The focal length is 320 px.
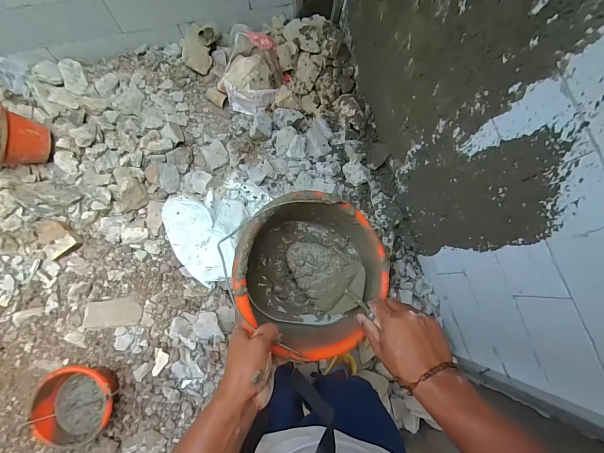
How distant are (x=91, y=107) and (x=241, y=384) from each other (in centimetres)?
153.1

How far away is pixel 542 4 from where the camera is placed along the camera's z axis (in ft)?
2.029

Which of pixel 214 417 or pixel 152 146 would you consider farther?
pixel 152 146

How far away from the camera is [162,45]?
155.4cm

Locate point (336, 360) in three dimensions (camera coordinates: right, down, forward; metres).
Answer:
(0.137, 0.532, 1.253)

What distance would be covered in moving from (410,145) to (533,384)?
908 mm

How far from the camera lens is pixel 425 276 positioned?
1442mm

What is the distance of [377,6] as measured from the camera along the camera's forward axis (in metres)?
1.214

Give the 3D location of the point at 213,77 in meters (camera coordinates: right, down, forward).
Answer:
(-0.440, -0.737, 1.563)

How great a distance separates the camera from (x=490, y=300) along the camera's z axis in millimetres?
1065

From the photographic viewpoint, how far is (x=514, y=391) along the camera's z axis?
105.8cm

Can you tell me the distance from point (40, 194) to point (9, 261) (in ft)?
0.972

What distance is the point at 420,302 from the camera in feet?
4.729

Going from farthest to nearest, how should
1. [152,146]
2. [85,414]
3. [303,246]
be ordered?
[152,146] → [85,414] → [303,246]

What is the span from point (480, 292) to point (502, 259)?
8.07 inches

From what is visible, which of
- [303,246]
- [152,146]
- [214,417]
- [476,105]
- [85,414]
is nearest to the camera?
[214,417]

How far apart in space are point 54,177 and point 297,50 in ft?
4.079

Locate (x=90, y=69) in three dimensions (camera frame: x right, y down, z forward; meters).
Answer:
(-0.988, -0.732, 1.475)

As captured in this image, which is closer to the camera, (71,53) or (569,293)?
(569,293)

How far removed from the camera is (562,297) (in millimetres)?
780

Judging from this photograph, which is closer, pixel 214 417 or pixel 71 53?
pixel 214 417

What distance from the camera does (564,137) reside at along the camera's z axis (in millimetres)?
655

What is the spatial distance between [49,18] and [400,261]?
1.859 meters
